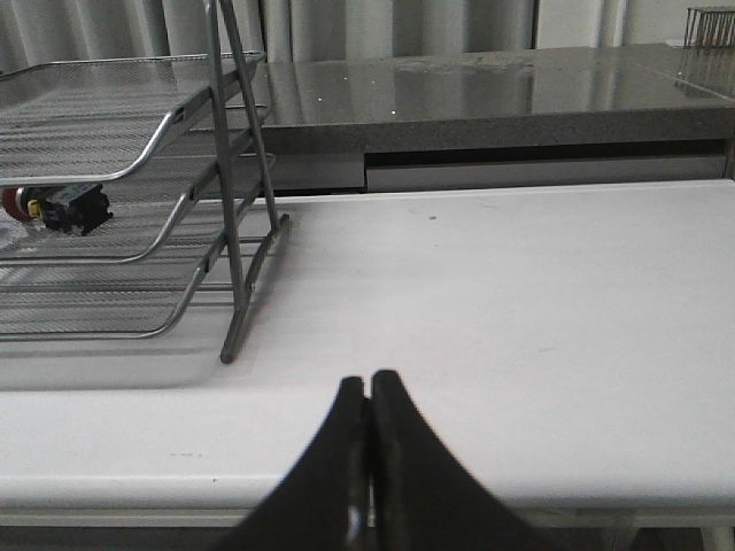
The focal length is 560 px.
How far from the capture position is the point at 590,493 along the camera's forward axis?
1.059 feet

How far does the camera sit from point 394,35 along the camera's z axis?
130.1 cm

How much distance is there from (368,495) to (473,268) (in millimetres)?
491

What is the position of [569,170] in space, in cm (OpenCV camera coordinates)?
(26.6, -11.9, 73.6)

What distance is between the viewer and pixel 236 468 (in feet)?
1.14

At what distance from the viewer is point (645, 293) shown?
499 millimetres

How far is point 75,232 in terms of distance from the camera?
46.1 cm

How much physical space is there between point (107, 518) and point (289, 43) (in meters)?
1.17

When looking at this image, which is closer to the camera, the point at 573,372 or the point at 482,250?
the point at 573,372

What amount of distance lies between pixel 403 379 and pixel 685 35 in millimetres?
1200

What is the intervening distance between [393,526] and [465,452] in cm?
29.9

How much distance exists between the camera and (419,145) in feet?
2.37

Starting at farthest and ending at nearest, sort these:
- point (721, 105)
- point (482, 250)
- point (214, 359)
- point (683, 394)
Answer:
point (721, 105)
point (482, 250)
point (214, 359)
point (683, 394)

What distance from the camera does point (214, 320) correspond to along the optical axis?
49.8cm

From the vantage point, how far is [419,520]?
0.07 meters

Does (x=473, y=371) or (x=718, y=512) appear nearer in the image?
(x=718, y=512)

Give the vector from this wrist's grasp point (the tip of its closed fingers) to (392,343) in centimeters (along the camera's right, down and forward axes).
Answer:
(2.0, 3.3, 33.5)

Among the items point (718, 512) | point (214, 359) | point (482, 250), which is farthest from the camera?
point (482, 250)

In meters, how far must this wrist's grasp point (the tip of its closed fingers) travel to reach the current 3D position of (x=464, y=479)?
0.04

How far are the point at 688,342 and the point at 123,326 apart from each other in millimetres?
454

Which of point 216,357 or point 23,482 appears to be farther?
point 216,357

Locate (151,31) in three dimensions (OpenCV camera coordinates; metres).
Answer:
(-0.493, -0.534, 1.321)

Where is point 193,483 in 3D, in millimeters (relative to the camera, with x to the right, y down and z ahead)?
(-102, 133, 342)

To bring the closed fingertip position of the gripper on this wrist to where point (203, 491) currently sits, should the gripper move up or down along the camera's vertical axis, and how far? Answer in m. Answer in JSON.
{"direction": "down", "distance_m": 0.105}

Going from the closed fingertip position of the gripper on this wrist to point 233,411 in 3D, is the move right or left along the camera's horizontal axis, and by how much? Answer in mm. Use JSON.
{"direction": "left", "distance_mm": 93}

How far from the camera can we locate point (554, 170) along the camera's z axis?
737 mm

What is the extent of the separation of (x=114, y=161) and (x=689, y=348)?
432 mm
